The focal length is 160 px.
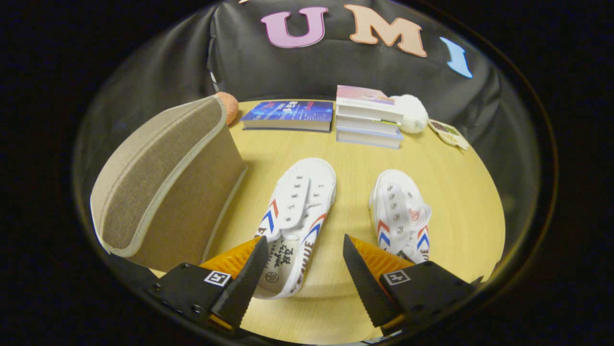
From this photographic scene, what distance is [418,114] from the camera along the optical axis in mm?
338

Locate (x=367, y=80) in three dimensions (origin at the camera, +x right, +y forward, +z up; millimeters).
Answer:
(263, 553, 517)

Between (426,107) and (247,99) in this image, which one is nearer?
(426,107)

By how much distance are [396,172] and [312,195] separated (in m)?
0.15

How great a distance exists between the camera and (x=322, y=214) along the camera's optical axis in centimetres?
19.2

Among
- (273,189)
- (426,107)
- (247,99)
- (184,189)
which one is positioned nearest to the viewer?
(184,189)

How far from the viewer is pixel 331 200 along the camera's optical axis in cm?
22.9

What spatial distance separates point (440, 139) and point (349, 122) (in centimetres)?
35.9

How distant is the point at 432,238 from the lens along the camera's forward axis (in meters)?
0.19

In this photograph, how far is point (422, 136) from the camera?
0.39 m

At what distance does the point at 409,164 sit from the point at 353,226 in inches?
8.63

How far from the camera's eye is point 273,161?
0.33 meters

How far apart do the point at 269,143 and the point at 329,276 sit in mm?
346

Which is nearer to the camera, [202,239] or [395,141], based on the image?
[202,239]

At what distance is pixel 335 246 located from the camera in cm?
20.6

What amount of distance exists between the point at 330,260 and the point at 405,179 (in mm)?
181

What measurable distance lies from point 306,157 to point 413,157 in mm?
262

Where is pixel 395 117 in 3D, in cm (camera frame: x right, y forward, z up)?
(20.8, 31.7, 17.3)

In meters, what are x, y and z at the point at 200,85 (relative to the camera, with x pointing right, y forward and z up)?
(-0.556, 0.501, 0.541)

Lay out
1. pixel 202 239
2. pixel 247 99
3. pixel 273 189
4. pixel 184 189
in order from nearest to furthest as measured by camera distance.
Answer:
pixel 184 189
pixel 202 239
pixel 273 189
pixel 247 99

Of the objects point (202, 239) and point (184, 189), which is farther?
point (202, 239)

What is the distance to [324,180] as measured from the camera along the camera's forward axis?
0.23 metres

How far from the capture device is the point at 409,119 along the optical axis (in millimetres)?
357
